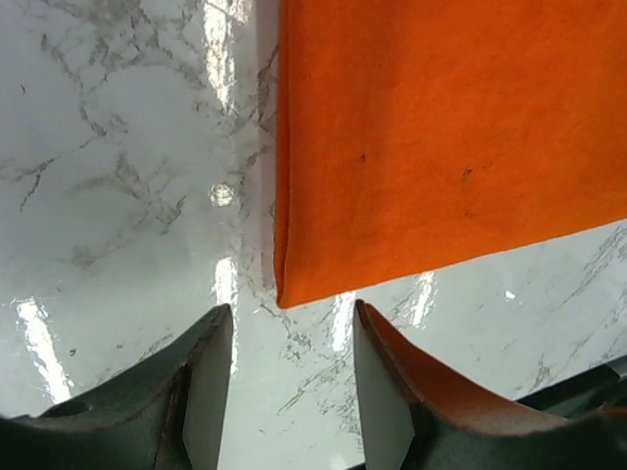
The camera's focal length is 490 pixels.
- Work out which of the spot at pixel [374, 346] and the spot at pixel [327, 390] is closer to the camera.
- The spot at pixel [374, 346] is closest.
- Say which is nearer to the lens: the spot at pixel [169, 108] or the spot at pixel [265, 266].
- The spot at pixel [169, 108], I think.
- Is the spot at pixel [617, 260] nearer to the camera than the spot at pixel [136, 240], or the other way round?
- The spot at pixel [136, 240], I think.
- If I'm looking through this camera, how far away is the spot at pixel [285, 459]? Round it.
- Around 10 inches.
